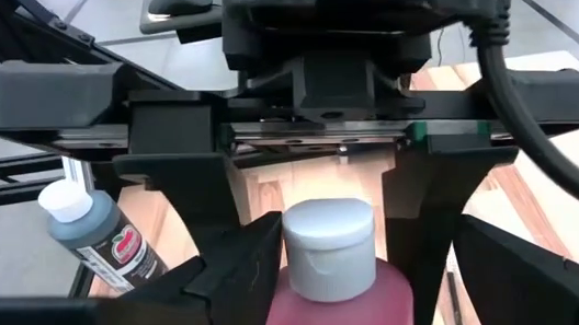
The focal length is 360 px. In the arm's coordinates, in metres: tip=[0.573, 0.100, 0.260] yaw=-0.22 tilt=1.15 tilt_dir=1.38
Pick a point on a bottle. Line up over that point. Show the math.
Bottle: at (335, 308)
Where the gripper would land: (371, 227)
Gap right in the picture ≈ -0.012 m
Gap up in the picture ≈ -0.021 m
Picture right, in the arm's axes = (cos(yaw), sin(yaw)) = (cos(-0.22), sin(-0.22)) = (0.976, -0.218)
Picture up, in the arm's axes = (-sin(yaw), cos(yaw)) = (0.218, 0.976)
Move = gap right * picture right + gap up * picture up = -0.012 * (0.976, -0.218) + (-0.021) * (0.218, 0.976) = (-0.016, -0.018) m
New position = tip + move = (0.573, 0.100) + (-0.016, -0.018) = (0.557, 0.082) m
Length of the move = sqrt((-0.016)^2 + (-0.018)^2) = 0.024 m
Lined up already (within 0.02 m)? 0.024 >= 0.02, so no
